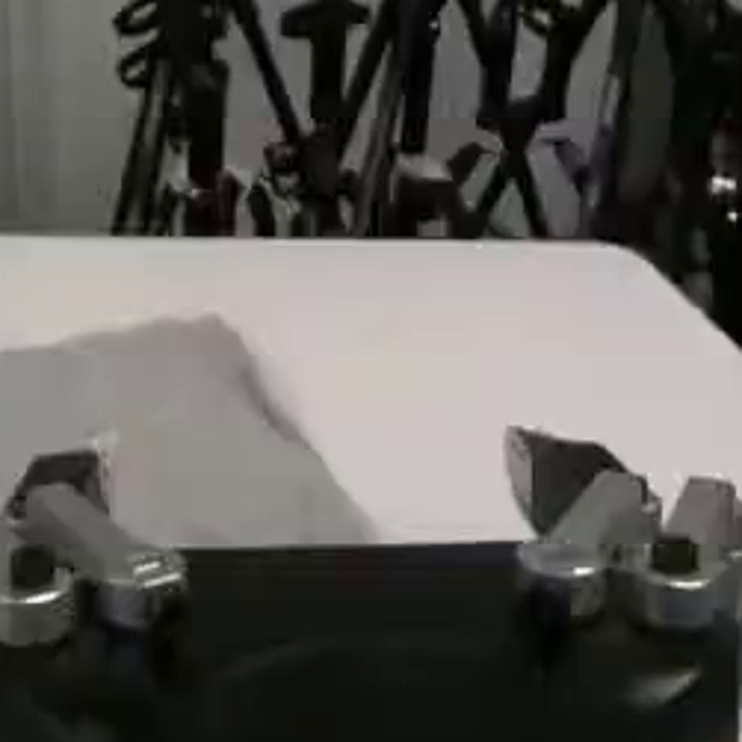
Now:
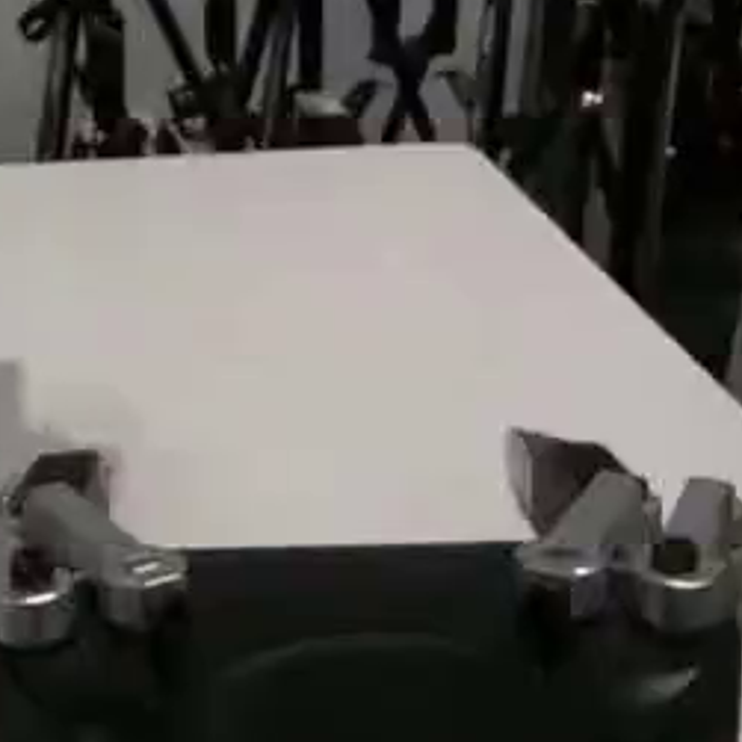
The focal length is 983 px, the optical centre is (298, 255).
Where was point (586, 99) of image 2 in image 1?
[716, 184]
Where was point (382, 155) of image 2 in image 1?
[529, 251]
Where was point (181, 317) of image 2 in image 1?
[323, 456]
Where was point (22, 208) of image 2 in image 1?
[128, 291]
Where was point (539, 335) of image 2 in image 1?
out of view
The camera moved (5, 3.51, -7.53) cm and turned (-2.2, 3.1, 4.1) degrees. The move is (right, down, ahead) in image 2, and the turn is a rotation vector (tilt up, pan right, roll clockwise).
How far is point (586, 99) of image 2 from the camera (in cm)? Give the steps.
Same point in image 1: (716, 184)
Lens distortion: small
Corrected for the turn = (716, 184) rotated by (2.2, -3.1, -4.1) degrees = (649, 120)
Disparity in x = 649 - 586 = 63 px
Pixels from centre = 649 - 298 = 351 px
Depth = (focal length * move right - pixels from centre * move ahead) / disparity = (983 * 5 - 351 * (-7.53)) / 63 = (4915 - (-2643.03)) / 63 = 7558.03 / 63 = 120.0 cm
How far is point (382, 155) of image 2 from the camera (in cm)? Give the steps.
Same point in image 1: (529, 251)
Lens distortion: small
Corrected for the turn = (529, 251) rotated by (2.2, -3.1, -4.1) degrees = (472, 199)
Disparity in x = 472 - 382 = 90 px
Pixels from centre = 472 - 298 = 174 px
Depth = (focal length * move right - pixels from centre * move ahead) / disparity = (983 * 5 - 174 * (-7.53)) / 90 = (4915 - (-1310.22)) / 90 = 6225.22 / 90 = 69.2 cm
